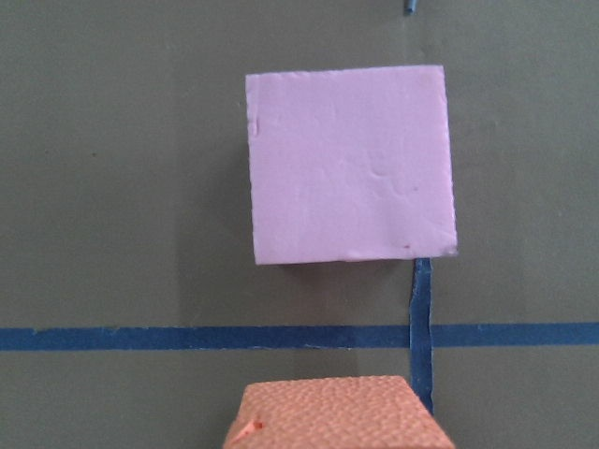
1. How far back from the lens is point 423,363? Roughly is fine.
About 188 mm.
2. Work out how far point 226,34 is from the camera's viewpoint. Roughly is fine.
About 195 mm.
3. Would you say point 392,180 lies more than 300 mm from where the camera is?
No.
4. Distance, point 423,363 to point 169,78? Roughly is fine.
About 168 mm.
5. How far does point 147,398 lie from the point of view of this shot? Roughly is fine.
About 187 mm.
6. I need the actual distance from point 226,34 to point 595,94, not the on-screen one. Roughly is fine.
About 169 mm.
